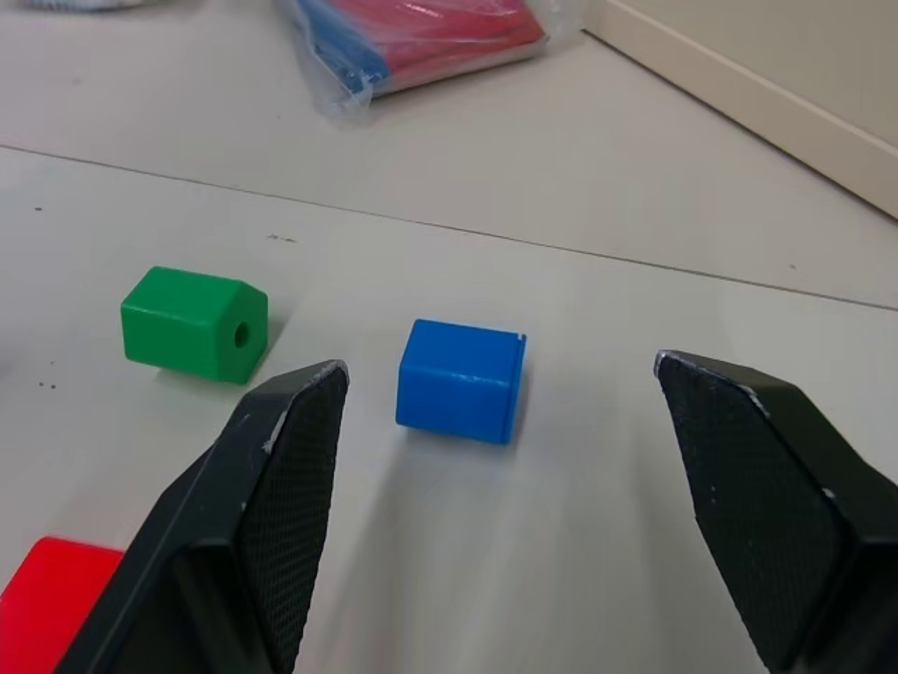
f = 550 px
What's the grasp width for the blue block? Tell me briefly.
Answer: 1.2 inches
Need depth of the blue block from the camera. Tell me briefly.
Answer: Maybe 5.2 inches.
